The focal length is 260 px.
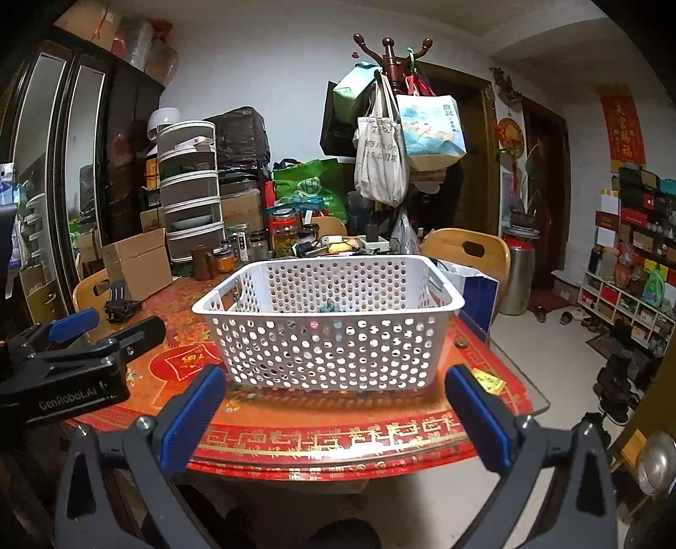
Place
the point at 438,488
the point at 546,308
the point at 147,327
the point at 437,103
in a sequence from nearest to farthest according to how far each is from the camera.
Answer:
1. the point at 147,327
2. the point at 438,488
3. the point at 437,103
4. the point at 546,308

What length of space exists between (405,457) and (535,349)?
1887mm

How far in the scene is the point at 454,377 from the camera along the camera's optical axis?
0.101 metres

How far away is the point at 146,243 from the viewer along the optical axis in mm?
681

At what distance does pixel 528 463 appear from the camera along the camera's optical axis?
47mm

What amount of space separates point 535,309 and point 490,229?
86.5 cm

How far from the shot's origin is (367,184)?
3.601ft

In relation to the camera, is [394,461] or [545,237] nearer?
[394,461]

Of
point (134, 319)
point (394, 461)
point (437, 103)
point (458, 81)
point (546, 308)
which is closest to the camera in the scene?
point (394, 461)

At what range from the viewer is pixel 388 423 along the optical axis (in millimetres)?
270

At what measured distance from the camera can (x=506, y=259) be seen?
0.628 meters

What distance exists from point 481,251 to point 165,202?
46.56 inches

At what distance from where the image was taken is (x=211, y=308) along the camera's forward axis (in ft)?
1.049

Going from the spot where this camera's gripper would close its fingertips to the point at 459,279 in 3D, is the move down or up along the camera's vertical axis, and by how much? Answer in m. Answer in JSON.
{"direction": "up", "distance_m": 0.066}

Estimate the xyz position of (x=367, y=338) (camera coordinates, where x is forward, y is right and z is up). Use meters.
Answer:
(0.264, 0.031, -0.050)

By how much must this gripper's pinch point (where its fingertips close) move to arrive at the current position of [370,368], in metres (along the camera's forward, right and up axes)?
(0.154, 0.036, -0.051)

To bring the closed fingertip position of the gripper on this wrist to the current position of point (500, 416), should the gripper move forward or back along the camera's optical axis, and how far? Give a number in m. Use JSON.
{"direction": "back", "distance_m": 0.058}

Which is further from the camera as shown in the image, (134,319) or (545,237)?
(545,237)

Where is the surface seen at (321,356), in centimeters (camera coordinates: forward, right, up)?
(28.2, -1.7, -7.4)

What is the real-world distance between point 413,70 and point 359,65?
0.833 ft

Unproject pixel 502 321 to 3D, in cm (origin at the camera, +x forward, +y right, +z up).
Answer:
(190.9, 140.5, -27.5)

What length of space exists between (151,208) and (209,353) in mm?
1374

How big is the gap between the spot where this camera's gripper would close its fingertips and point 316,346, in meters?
0.151

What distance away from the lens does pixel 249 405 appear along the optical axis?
0.997 ft

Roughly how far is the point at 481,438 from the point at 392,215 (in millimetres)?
1222

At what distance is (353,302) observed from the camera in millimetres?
473

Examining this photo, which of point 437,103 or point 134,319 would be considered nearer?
point 134,319
